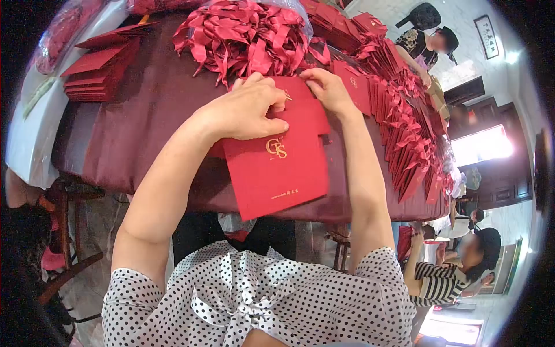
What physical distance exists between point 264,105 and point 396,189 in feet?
1.575

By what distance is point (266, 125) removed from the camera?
7.87 inches

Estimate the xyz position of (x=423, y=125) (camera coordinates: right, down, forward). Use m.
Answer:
(0.572, -0.185, 0.495)

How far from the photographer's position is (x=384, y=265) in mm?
191

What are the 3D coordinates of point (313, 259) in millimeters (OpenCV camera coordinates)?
(271, 653, 1202)

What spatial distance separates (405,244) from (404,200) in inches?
17.81

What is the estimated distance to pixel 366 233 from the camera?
252 mm

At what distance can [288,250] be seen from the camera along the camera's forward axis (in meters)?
1.122

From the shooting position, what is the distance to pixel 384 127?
1.468 ft

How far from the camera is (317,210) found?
0.334 metres

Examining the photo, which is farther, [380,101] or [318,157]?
[380,101]

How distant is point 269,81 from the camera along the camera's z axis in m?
0.221

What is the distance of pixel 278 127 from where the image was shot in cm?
21.9

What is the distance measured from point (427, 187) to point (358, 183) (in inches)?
23.67

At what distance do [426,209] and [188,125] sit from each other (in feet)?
2.873

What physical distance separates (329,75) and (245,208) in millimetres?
288

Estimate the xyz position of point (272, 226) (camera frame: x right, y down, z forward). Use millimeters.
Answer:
(-31, 335, 1064)

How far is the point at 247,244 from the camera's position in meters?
1.030

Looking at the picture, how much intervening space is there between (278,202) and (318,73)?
0.255 m
